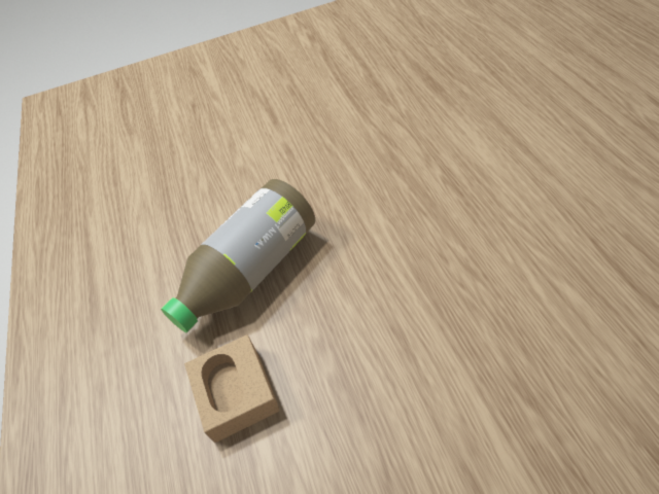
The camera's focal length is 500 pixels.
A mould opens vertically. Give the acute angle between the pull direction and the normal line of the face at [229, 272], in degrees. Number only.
45
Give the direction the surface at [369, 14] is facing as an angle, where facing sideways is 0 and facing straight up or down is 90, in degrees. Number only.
90
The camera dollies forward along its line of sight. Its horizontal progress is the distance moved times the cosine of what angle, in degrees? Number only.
51
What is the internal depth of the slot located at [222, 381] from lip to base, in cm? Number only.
1.7
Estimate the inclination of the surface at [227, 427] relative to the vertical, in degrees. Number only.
1
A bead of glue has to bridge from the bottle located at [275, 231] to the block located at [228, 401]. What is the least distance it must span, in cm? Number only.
2.6
